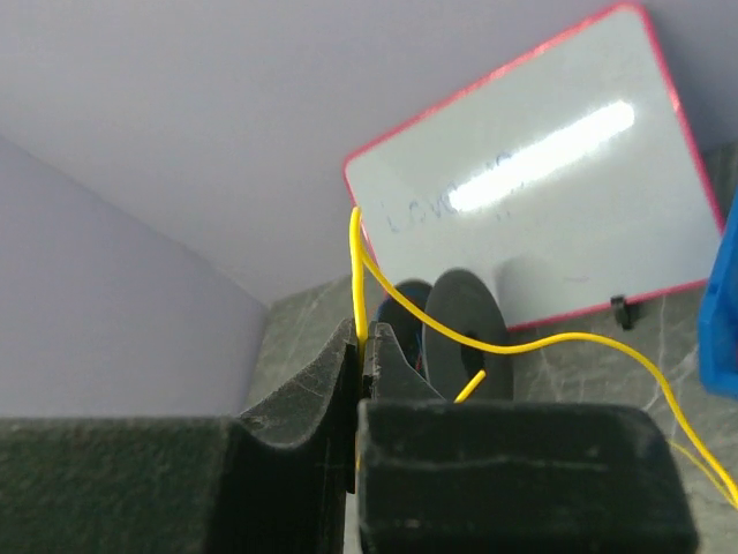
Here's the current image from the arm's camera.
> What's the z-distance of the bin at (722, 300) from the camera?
418 mm
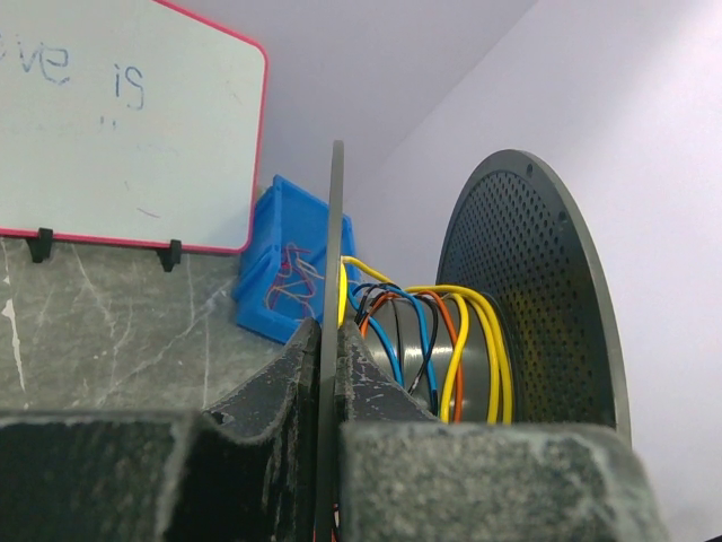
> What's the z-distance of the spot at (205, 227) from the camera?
657 mm
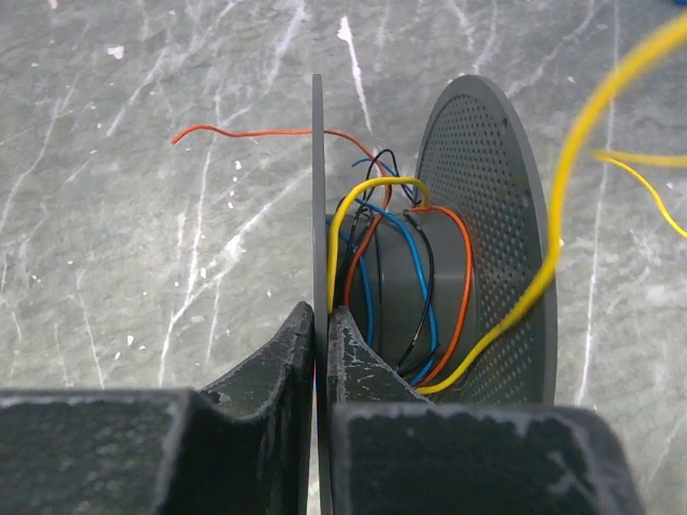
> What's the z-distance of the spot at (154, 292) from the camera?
324 mm
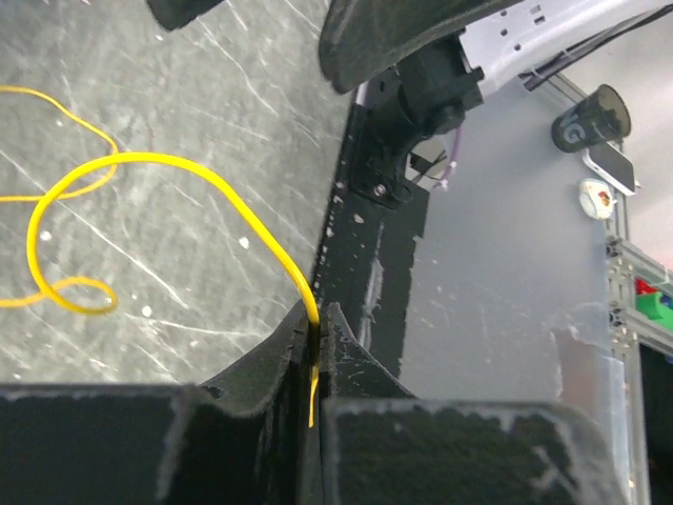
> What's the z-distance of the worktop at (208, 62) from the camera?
461 mm
